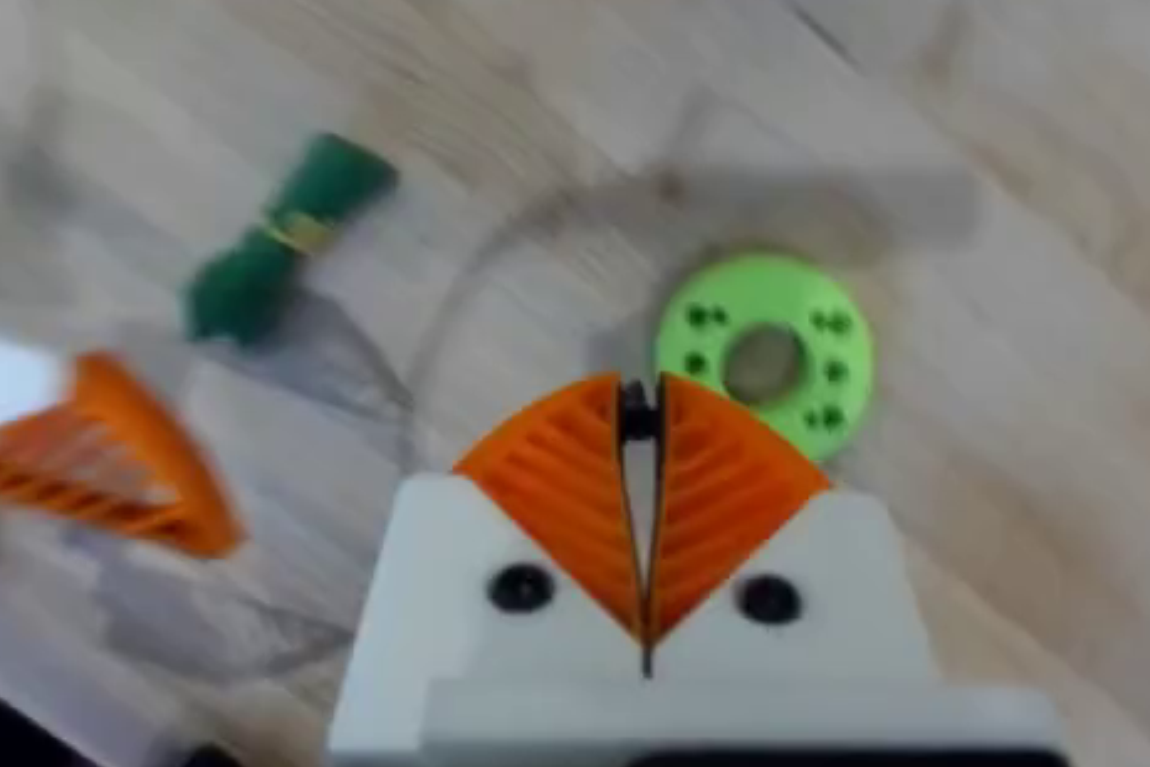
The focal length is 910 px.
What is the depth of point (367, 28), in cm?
35.9
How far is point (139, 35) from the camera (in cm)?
35.8
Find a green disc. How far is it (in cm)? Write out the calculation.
Location: (767, 337)
Edges: (682, 286), (872, 397)
Apparent span = sqrt((872 - 682)**2 + (397 - 286)**2) = 220 px
Real span ~ 9.1 cm
Depth = focal length * real span / apparent span = 910 * 9.1 / 220 = 37.6 cm
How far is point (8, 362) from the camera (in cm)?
20.7
